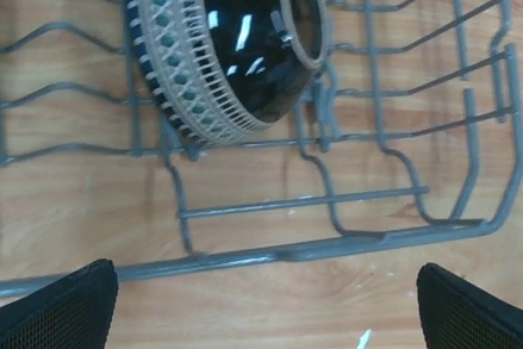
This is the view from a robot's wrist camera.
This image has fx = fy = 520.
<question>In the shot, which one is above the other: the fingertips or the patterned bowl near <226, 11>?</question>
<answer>In the shot, the patterned bowl near <226, 11> is above the fingertips.</answer>
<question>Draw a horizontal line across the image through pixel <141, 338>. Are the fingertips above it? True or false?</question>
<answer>True.</answer>
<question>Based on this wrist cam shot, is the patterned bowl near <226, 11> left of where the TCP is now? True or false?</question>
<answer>True</answer>
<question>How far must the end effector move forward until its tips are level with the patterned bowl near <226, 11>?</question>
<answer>11.2 cm ahead.</answer>
